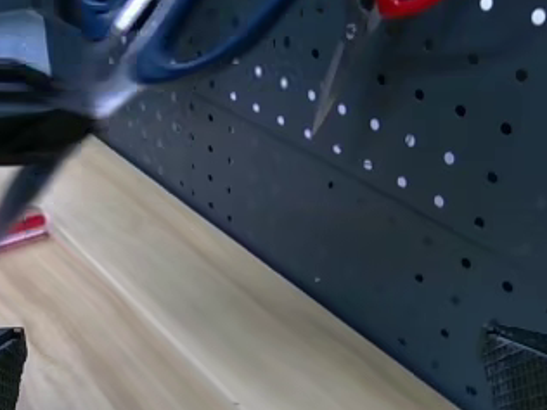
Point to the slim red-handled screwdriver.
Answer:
(23, 227)

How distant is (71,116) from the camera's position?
237mm

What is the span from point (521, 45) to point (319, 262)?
200 millimetres

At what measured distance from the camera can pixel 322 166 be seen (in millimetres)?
422

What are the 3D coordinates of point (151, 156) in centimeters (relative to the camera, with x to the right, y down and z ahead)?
(-10.7, -4.2, 59.7)

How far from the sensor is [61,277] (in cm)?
47.1

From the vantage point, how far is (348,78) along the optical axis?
379mm

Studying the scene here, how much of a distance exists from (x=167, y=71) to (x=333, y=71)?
16.3cm

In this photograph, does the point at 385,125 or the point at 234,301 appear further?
the point at 234,301

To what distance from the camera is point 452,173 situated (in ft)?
1.142

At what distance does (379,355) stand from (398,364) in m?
0.012

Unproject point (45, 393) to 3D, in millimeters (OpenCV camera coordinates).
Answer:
(-131, 108, 374)

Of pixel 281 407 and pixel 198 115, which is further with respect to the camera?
pixel 198 115

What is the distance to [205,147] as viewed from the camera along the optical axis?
0.524 m

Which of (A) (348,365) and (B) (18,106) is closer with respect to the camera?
(B) (18,106)

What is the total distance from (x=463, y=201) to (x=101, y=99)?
0.620 ft

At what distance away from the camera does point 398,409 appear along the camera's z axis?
1.277ft

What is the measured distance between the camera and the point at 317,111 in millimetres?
408
